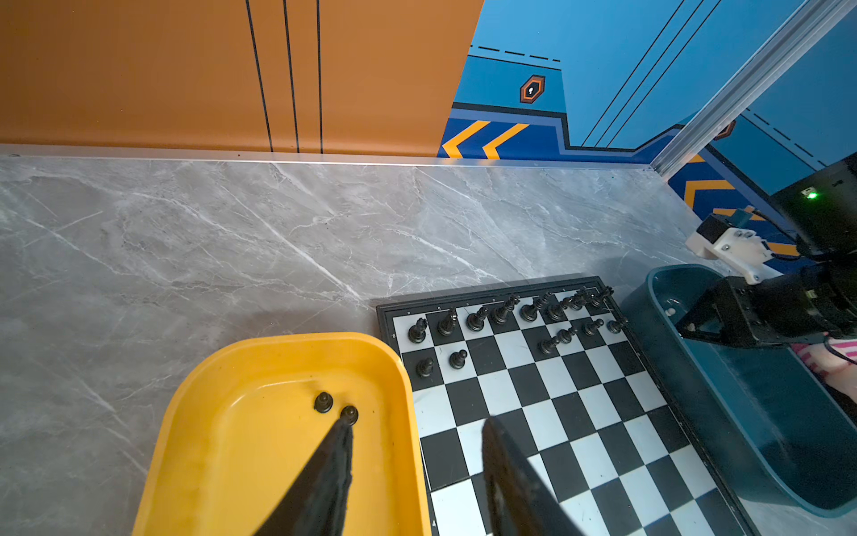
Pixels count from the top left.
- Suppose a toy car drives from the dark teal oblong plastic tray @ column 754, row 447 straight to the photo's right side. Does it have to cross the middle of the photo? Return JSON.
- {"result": "no"}
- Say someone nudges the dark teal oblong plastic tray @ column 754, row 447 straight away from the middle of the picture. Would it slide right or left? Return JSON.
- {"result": "right"}
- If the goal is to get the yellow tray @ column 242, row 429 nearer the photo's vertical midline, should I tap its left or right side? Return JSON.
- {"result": "left"}
